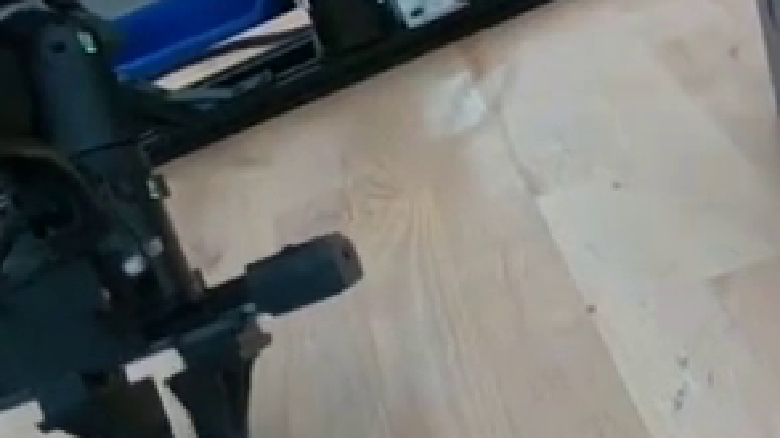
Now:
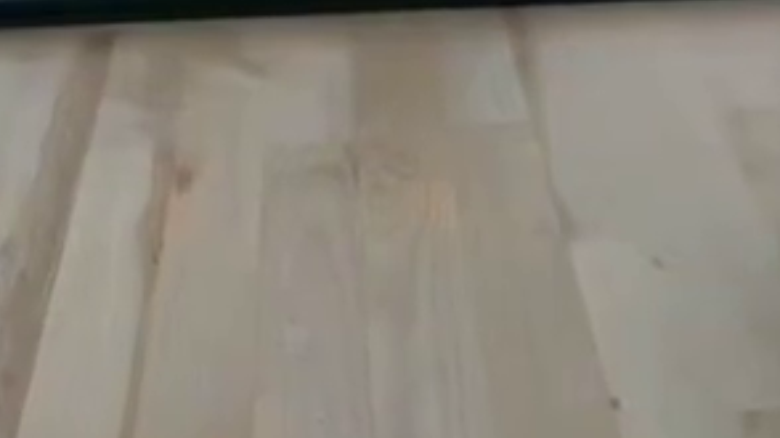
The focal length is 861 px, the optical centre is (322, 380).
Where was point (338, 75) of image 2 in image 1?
[325, 143]
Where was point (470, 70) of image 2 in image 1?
[434, 99]
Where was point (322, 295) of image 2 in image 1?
[331, 309]
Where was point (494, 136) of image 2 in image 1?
[460, 141]
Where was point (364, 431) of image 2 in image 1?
[378, 399]
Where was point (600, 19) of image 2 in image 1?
[541, 18]
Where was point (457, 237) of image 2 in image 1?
[438, 228]
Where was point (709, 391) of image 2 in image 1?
[678, 272]
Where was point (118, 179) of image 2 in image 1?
hidden
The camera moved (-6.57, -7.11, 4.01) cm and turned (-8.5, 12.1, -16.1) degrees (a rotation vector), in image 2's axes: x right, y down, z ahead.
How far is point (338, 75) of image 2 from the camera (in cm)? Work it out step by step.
Match in image 1: (325, 143)
Lens distortion: small
Without the rotation = (325, 143) rotated by (8.5, -12.1, 16.1) degrees = (228, -20)
Disparity in x = 228 - 338 = -110 px
Pixels from centre = 228 - 322 = -94 px
Depth = (focal length * move right - pixels from centre * move ahead) / disparity = (861 * (-6.57) - (-94) * 4.01) / (-110) = (-5656.77 - (-376.94)) / (-110) = -5279.83 / (-110) = 48.0 cm
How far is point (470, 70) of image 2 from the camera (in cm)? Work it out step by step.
Match in image 1: (434, 99)
Lens distortion: small
Without the rotation = (434, 99) rotated by (8.5, -12.1, 16.1) degrees = (350, -25)
Disparity in x = 350 - 470 = -120 px
Pixels from centre = 350 - 322 = 28 px
Depth = (focal length * move right - pixels from centre * move ahead) / disparity = (861 * (-6.57) - 28 * 4.01) / (-120) = (-5656.77 - 112.28) / (-120) = -5769.05 / (-120) = 48.1 cm
